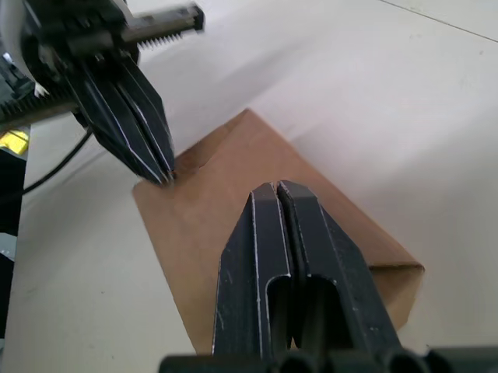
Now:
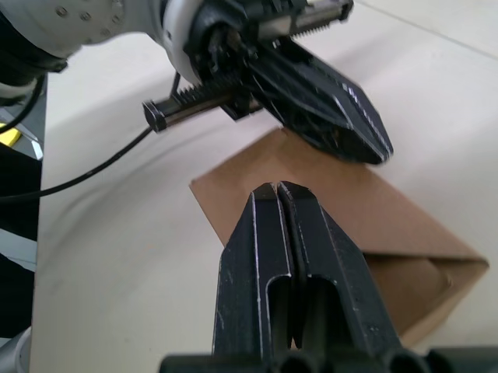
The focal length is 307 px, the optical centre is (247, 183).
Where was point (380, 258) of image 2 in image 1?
hidden
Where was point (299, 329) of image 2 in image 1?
on the gripper
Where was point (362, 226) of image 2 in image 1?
hidden
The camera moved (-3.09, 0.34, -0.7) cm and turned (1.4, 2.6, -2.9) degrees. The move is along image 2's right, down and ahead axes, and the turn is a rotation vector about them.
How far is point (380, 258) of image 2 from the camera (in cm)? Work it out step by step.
Match in image 1: hidden, so can't triangulate
Depth by eye ≈ 9.6 cm
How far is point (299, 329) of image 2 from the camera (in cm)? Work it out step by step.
Match in image 1: it moves with the camera, so can't triangulate
Depth by eye ≈ 6.5 cm
